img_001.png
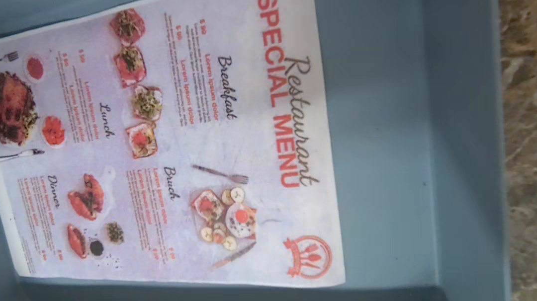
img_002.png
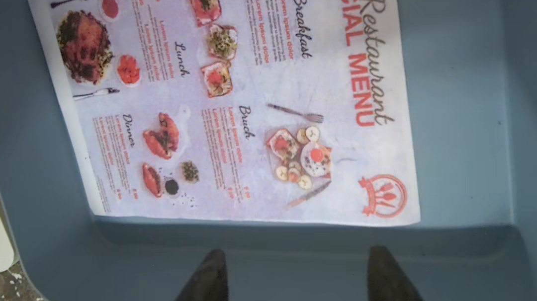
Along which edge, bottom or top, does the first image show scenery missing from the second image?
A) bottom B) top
B) top
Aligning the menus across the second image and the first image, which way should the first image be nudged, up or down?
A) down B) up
B) up
